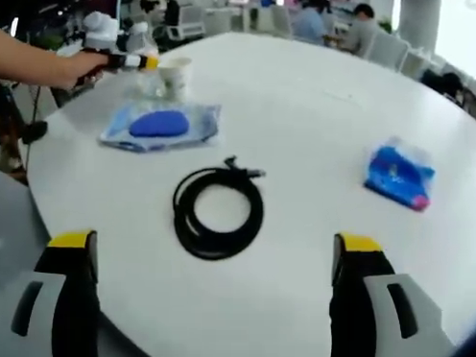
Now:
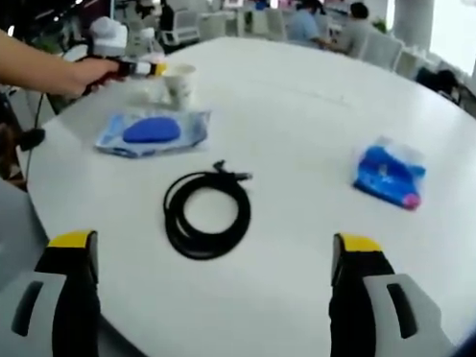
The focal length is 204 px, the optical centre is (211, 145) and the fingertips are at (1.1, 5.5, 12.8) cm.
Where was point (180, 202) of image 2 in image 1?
[190, 198]
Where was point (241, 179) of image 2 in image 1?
[253, 177]
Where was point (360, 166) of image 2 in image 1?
[371, 166]
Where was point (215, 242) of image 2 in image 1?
[226, 241]
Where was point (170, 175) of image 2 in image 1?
[179, 171]
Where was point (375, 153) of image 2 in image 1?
[387, 153]
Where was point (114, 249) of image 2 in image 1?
[118, 248]
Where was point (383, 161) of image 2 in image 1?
[393, 161]
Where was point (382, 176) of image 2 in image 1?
[392, 176]
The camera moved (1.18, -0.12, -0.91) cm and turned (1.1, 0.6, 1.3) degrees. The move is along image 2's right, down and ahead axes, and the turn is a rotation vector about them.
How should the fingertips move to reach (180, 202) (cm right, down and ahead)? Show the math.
Match in image 1: (190, 198)
Lens distortion: small
With the camera's turn undone = (190, 198) rotated by (-1.1, -0.6, -1.3) degrees = (189, 203)
Shift in x = 189 - 180 = 9 px, too small to triangulate
Estimated depth ~ 23.8 cm
Right of the camera ~ -3.7 cm
Down from the camera ~ 6.9 cm
From the fingertips = (right, down, depth) - fingertips = (-3.7, 6.9, 23.8) - (1.1, 5.5, 12.8) = (-4.8, 1.4, 11.0) cm
Between the fingers? no
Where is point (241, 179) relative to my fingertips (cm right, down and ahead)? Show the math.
Match in image 1: (253, 177)
Lens distortion: small
With the camera's turn undone = (253, 177) rotated by (-1.1, -0.6, -1.3) degrees = (252, 180)
Shift in x = 252 - 241 = 11 px
Pixels from centre = 252 - 211 = 41 px
Depth = (focal length * move right - pixels from centre * move ahead) / shift = (204 * 1.18 - 41 * (-0.91)) / 11 = (240.72 - (-37.31)) / 11 = 278.03 / 11 = 25.3 cm
Right of the camera ~ 3.7 cm
Down from the camera ~ 4.4 cm
From the fingertips = (right, down, depth) - fingertips = (3.7, 4.4, 25.3) - (1.1, 5.5, 12.8) = (2.6, -1.1, 12.5) cm
Between the fingers? no
